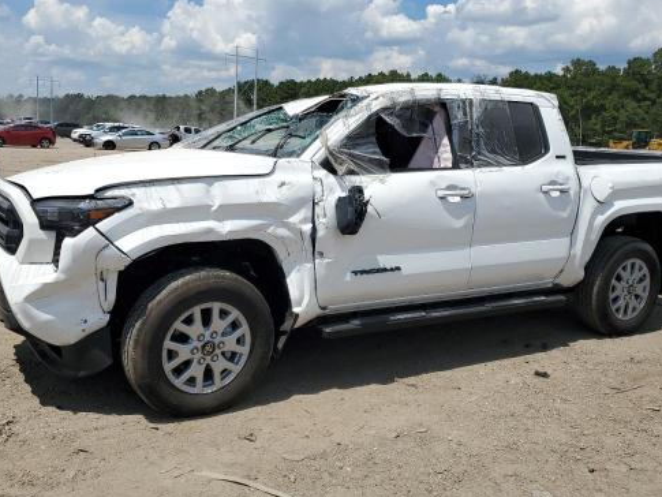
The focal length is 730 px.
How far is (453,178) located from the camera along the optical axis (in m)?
4.90

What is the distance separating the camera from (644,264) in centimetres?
606

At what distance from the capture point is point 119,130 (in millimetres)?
50684

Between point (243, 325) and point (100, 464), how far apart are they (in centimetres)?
107

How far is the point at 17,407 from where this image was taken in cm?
434

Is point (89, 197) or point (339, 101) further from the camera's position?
point (339, 101)

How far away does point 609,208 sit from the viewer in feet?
18.9

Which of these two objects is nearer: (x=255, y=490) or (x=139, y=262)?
(x=255, y=490)

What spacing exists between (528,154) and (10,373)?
392cm

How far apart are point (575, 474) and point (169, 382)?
7.33 feet

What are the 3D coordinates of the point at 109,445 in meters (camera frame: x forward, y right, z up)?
(3.91, -1.18, -1.05)

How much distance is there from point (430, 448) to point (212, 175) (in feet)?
6.40

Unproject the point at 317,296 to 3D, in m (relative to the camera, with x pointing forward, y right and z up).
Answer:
(4.47, -0.08, -0.30)

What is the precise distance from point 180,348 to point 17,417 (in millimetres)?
1053

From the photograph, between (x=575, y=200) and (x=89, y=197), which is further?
(x=575, y=200)

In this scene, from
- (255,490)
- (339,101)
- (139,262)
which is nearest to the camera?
(255,490)

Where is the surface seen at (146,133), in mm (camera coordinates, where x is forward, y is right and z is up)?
(46709, -11819, 7406)

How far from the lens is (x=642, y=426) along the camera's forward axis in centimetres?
442

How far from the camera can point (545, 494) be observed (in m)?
3.56

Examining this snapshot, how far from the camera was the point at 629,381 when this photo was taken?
518 centimetres

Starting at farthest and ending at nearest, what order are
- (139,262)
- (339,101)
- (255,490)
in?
(339,101) → (139,262) → (255,490)

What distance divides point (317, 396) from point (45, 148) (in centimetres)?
4335

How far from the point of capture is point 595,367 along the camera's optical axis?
17.8 feet
